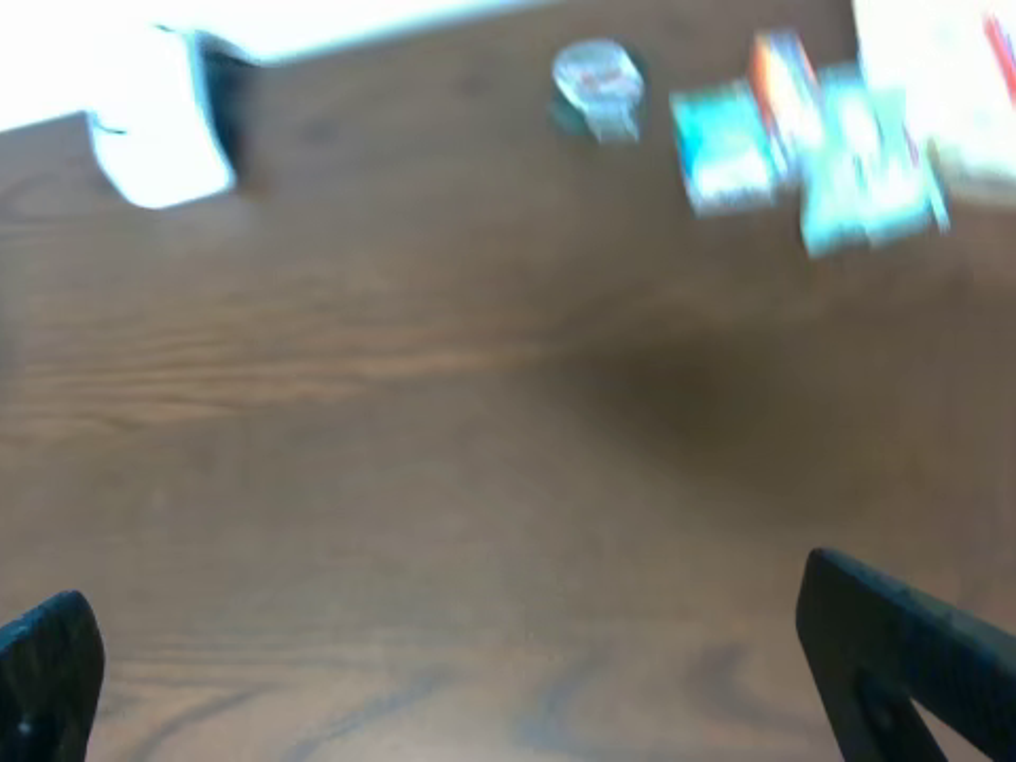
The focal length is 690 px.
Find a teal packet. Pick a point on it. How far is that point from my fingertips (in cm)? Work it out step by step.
Where the fingertips would meet: at (424, 630), depth ≈ 9.5 cm
Teal packet: at (720, 128), depth ≈ 45.6 cm
Ahead = object depth − fingertip depth = 45.6 − 9.5 = 36.1 cm
Right of the fingertips ≈ 19.7 cm
Down from the fingertips ≈ -20.2 cm
Straight-line distance = √(ahead² + right² + down²) = √(36.1² + 19.7² + (-20.2)²) = 45.8 cm
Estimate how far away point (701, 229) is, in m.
0.458
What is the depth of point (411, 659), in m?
0.386
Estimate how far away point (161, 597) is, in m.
0.434
